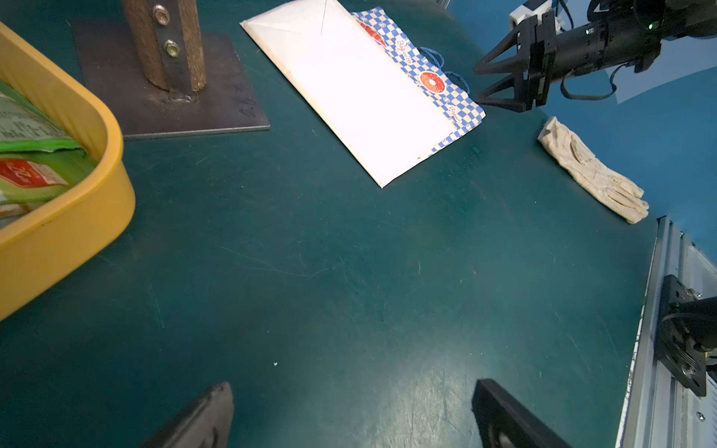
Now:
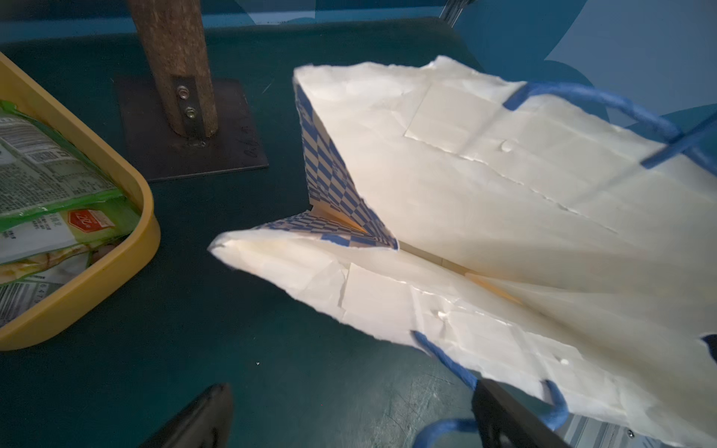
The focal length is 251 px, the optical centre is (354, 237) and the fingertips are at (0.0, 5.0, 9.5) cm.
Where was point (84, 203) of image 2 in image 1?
[20, 149]
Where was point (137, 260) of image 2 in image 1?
[103, 228]
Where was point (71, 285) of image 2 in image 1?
out of view
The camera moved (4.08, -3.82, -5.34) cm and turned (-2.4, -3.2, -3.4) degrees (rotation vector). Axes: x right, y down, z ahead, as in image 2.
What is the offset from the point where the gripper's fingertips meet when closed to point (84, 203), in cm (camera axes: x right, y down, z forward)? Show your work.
In image 1: (20, 149)
Lens distortion: small
Without the rotation = (20, 149) rotated by (2.4, 3.2, 3.4) degrees = (57, 125)
Parallax in y = 125 − 203 = -78 px
Pixels from centre = 125 − 237 = -112 px
Depth = (focal length × move down − pixels from centre × move ahead) ÷ parallax = (251 × (-3.82) − (-112) × (-5.34)) ÷ (-78) = (-958.82 − 598.08) ÷ (-78) = -1556.9 ÷ (-78) = 20.0 cm
Right of the camera = (x − centre x) × depth ÷ focal length = (84 − 354) × 20.0 ÷ 251 = -21.5 cm
Down from the camera = (y − centre y) × depth ÷ focal length = (203 − 237) × 20.0 ÷ 251 = -2.7 cm
From the fingertips = (right, down, depth) − fingertips = (-21.5, -2.7, 20.0) − (0.0, 5.0, 9.5) = (-21.5, -7.7, 10.5) cm
Would the fingertips close on that exact spot? no
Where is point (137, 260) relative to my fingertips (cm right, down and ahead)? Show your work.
In image 1: (103, 228)
Lens distortion: small
Without the rotation = (103, 228) rotated by (2.4, 3.2, 3.4) degrees = (130, 204)
Parallax in y = 204 − 260 = -56 px
Pixels from centre = 204 − 237 = -33 px
Depth = (focal length × move down − pixels from centre × move ahead) ÷ parallax = (251 × (-3.82) − (-33) × (-5.34)) ÷ (-56) = (-958.82 − 176.22) ÷ (-56) = -1135.04 ÷ (-56) = 20.3 cm
Right of the camera ≈ -17.5 cm
Down from the camera ≈ 1.7 cm
From the fingertips = (right, down, depth) − fingertips = (-17.5, 1.7, 20.3) − (0.0, 5.0, 9.5) = (-17.5, -3.3, 10.8) cm
Would the fingertips close on that exact spot? no
